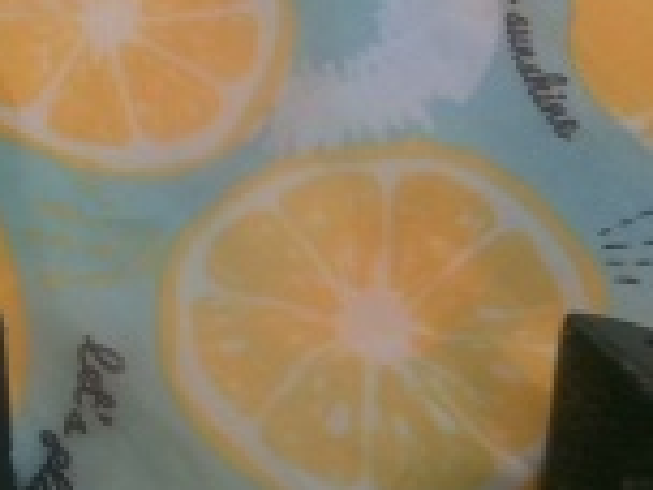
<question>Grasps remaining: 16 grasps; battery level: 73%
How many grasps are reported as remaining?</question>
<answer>There are 16 grasps remaining.</answer>
<question>Which is nearer to the camera, would you say: the spot at pixel <436, 113> or the spot at pixel <229, 247>?</question>
<answer>The spot at pixel <229, 247></answer>
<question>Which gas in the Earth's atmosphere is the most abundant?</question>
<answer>Nitrogen is the most abundant gas in the Earth's atmosphere.</answer>
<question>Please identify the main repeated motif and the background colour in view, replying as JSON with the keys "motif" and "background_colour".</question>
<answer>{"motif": "citrus slices", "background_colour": "pale blue-green"}</answer>
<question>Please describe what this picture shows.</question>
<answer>The picture shows a blurry close-up of a pale blue-green surface printed with orange citrus slices and dark cursive lettering, with dark gripper parts at the lower left and right edges.</answer>
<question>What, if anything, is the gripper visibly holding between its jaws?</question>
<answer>The gripper is not visibly holding anything between its jaws.</answer>
